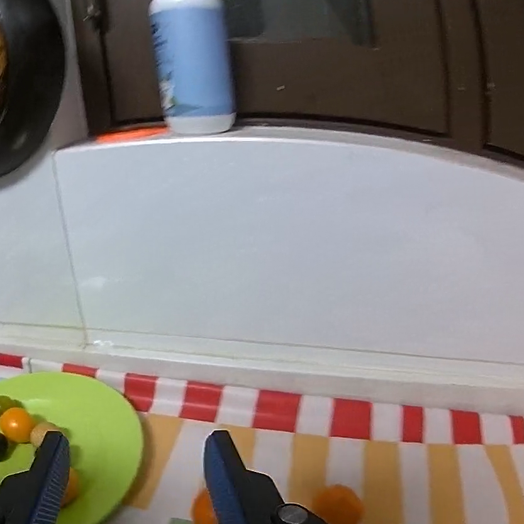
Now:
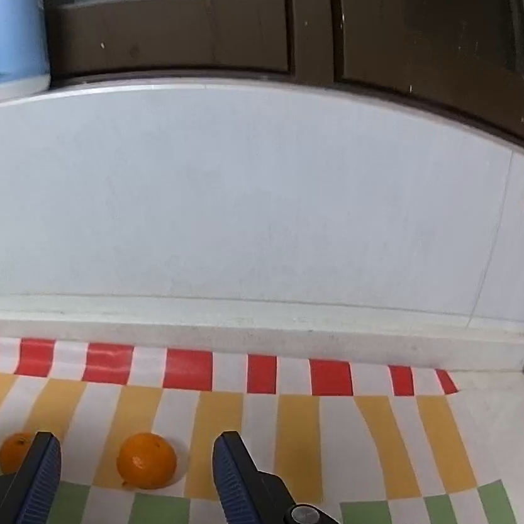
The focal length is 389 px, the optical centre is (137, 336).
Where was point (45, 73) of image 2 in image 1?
[232, 111]
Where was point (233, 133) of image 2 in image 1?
[416, 200]
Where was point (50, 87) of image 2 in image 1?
[234, 126]
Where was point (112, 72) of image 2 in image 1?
[290, 116]
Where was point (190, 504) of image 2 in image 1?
out of view
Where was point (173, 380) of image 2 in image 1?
[337, 429]
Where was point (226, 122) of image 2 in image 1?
[412, 189]
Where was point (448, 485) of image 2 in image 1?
out of view
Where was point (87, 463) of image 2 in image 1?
hidden
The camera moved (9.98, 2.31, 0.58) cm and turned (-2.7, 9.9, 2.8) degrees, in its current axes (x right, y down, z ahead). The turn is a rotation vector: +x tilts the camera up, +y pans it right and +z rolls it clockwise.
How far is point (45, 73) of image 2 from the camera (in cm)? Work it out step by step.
Match in image 1: (232, 111)
Lens distortion: too large to triangulate
Estimated depth ≈ 27.1 cm
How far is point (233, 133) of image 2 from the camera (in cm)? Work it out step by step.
Match in image 1: (416, 200)
Lens distortion: too large to triangulate
Estimated depth ≈ 25.6 cm
